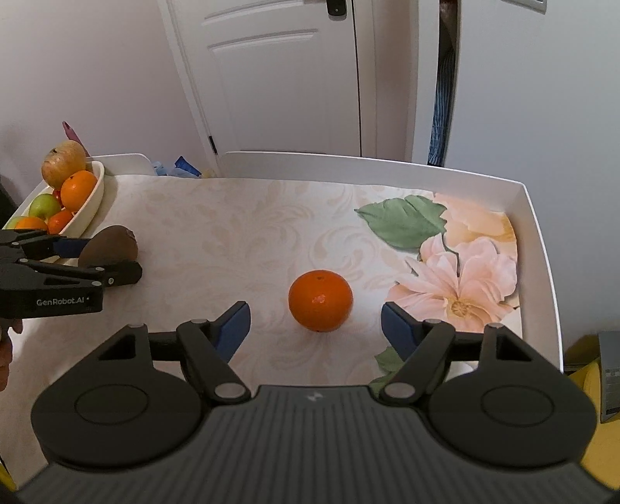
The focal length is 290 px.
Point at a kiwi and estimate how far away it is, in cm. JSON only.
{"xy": [115, 244], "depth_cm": 20.0}
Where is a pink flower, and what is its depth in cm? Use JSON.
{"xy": [464, 291], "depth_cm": 17.2}
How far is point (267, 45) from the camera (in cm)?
91.5
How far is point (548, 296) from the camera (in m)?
0.122
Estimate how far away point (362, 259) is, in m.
0.201
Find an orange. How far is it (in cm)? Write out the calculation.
Pixel: (319, 296)
Opposite edges: (288, 300), (352, 300)
Span in the image = 352 - 288 = 64 px
Physical span ≈ 3.6 cm
Distance = focal length * physical span / span in the image = 290 * 3.6 / 64 = 16.3 cm
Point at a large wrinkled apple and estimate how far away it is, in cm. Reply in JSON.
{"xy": [74, 160], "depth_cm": 27.5}
